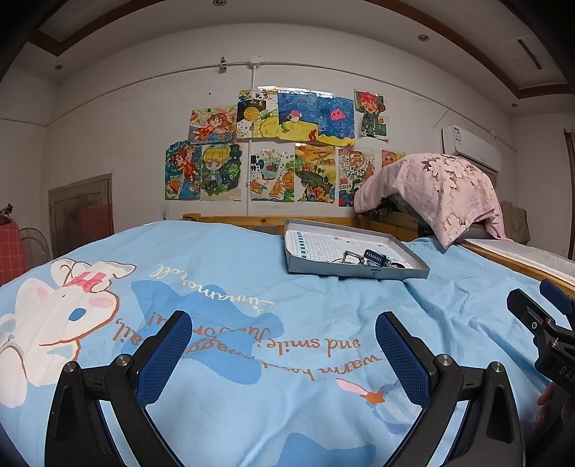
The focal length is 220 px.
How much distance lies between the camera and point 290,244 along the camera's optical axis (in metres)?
0.55

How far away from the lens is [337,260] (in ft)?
1.63

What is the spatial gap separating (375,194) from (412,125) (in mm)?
827

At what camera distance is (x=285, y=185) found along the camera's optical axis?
4.239 ft

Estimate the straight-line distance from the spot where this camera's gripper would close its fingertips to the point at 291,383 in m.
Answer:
0.11

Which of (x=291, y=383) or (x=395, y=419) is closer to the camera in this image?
(x=395, y=419)

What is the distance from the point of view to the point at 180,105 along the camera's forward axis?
3.611ft

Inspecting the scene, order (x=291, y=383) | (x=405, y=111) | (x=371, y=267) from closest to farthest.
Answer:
1. (x=291, y=383)
2. (x=371, y=267)
3. (x=405, y=111)

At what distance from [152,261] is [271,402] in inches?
11.08

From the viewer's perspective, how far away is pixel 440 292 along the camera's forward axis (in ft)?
1.18

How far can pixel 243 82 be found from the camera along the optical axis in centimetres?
110.5

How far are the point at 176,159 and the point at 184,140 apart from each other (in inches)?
5.15

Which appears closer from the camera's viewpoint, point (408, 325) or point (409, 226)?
point (408, 325)

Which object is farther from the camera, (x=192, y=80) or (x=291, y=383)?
(x=192, y=80)

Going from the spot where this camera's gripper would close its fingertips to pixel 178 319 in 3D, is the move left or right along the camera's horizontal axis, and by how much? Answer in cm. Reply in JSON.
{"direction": "left", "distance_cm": 5.0}

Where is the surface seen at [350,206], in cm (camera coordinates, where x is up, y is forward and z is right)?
(28.2, 135.9, 42.7)

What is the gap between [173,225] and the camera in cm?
48.8

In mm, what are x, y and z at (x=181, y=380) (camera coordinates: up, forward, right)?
(-112, 152, -89)

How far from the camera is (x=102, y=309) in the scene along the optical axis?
0.593ft

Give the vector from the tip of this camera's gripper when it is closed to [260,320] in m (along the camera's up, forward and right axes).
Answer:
(-0.056, 0.149, -0.032)

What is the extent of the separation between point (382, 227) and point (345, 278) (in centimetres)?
82.1

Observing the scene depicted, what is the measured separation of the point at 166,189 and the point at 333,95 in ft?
4.09

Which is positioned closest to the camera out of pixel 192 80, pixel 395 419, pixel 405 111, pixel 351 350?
pixel 395 419

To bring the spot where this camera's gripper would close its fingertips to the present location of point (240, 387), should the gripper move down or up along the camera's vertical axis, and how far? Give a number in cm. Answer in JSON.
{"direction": "down", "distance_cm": 8.1}

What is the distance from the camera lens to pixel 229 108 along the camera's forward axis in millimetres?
1143

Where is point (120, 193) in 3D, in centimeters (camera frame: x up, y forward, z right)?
(39.4, 119.0, -113.4)

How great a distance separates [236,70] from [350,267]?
145.0cm
